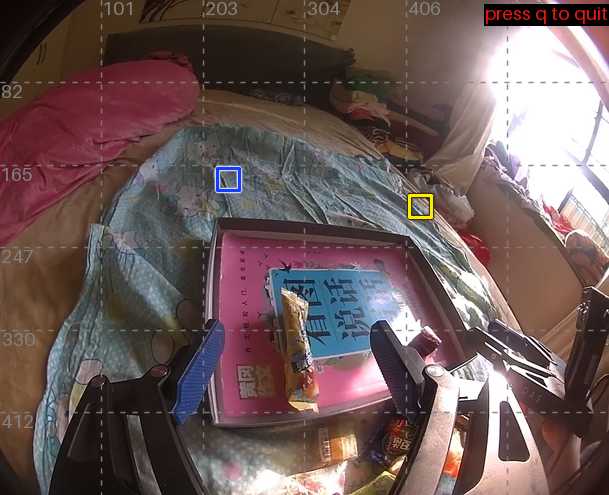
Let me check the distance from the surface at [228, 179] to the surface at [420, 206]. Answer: 502 millimeters
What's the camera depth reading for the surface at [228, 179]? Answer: 391 millimeters
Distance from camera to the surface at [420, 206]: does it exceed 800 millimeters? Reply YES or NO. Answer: NO
